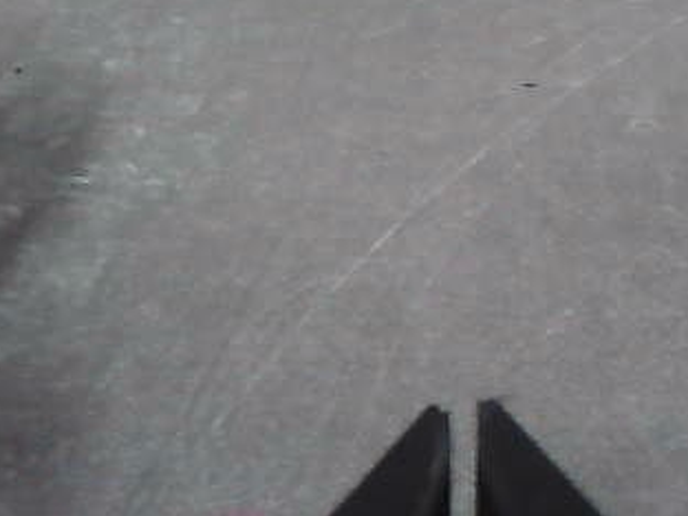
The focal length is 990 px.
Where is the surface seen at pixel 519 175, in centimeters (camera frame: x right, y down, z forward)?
(6.8, -3.2, 38.3)

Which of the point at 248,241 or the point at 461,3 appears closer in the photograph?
the point at 248,241

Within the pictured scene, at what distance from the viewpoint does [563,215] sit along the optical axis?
0.36 metres

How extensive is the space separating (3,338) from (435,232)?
0.470ft

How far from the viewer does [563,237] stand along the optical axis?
35.1cm

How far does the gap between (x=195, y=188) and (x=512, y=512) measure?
0.30 meters

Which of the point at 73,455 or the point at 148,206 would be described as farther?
the point at 148,206

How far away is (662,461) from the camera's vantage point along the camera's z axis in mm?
270

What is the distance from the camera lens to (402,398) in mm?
291

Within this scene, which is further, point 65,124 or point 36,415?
point 65,124

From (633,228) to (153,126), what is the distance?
0.645 ft

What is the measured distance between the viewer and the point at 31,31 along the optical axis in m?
0.48

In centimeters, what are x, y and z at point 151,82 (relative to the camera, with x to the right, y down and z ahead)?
(-8.4, -7.7, 44.3)

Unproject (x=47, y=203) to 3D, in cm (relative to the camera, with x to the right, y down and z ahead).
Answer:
(-10.5, -2.0, 37.0)

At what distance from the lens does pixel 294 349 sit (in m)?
0.31

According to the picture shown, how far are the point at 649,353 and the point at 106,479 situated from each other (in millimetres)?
160

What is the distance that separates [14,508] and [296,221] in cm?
13.8

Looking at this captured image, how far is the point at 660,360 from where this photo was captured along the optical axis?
0.986 feet

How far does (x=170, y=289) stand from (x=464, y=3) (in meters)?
0.26

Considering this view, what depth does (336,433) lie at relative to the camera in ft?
0.92

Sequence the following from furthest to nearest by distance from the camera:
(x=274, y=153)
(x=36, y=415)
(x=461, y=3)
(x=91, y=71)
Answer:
(x=461, y=3)
(x=91, y=71)
(x=274, y=153)
(x=36, y=415)

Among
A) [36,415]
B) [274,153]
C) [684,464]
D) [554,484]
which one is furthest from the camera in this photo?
[274,153]

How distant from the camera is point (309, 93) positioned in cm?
43.6
